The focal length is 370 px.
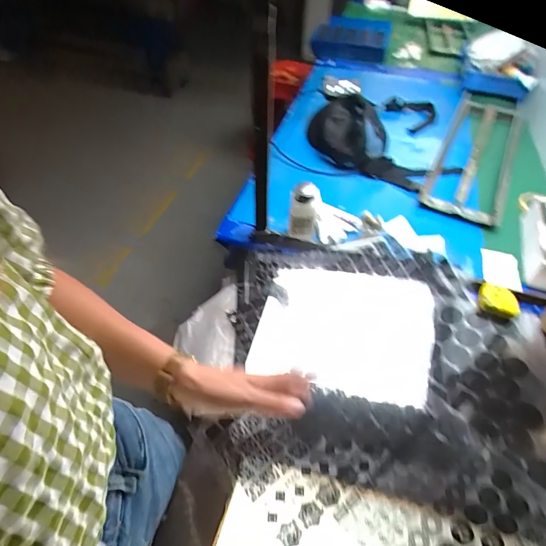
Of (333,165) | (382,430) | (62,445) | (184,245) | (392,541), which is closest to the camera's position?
(62,445)

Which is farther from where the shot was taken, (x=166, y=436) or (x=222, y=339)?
(x=222, y=339)

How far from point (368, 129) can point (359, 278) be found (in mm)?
476

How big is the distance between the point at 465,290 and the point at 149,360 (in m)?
0.593

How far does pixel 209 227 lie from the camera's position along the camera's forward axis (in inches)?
69.59

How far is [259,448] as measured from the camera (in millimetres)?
511

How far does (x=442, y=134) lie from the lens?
1189 mm

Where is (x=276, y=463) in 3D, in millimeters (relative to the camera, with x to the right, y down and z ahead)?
(5, 254, 497)

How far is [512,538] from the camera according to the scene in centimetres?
45.0

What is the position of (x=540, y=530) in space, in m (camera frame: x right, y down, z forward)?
(0.325, 0.313, 0.454)

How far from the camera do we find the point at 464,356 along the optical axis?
2.035ft

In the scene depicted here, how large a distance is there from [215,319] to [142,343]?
290 millimetres

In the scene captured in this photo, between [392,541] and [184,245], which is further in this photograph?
[184,245]

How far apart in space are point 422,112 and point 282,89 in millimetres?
963

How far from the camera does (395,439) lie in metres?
0.521

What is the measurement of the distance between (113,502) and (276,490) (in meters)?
0.211

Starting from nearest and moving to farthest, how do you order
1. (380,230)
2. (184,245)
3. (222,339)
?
(222,339)
(380,230)
(184,245)

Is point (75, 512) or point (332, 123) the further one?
point (332, 123)

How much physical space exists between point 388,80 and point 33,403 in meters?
1.529

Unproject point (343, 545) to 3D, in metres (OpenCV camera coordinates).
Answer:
(0.084, 0.323, 0.443)

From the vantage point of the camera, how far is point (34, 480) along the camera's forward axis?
197mm

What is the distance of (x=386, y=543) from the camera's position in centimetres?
44.4

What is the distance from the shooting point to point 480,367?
0.606 meters
